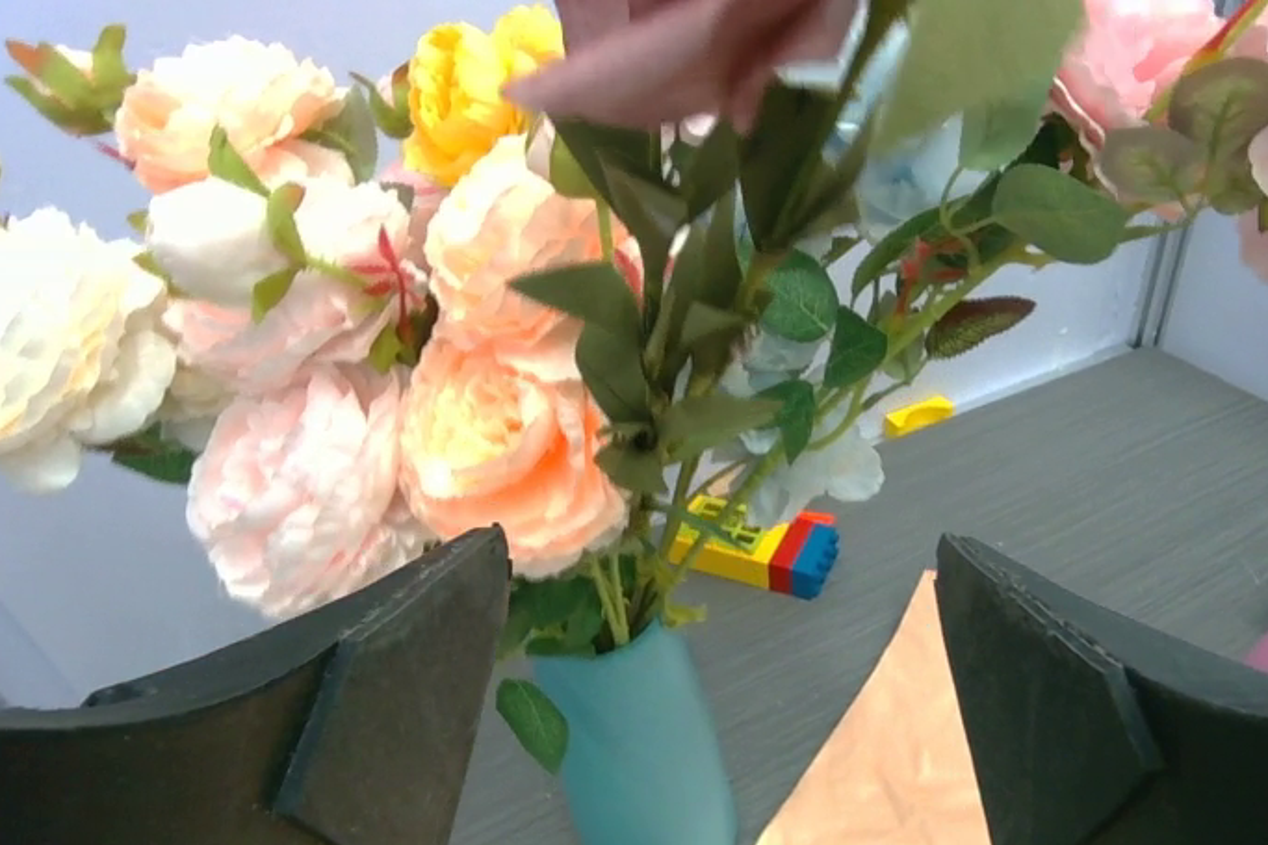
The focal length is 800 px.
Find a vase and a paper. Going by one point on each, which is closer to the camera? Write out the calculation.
Vase: at (643, 775), depth ≈ 41.1 cm
Paper: at (879, 825), depth ≈ 50.9 cm
Compare the depths: 41.1 < 50.9
Answer: vase
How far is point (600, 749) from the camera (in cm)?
39.5
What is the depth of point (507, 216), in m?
0.216
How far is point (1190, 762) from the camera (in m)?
0.067
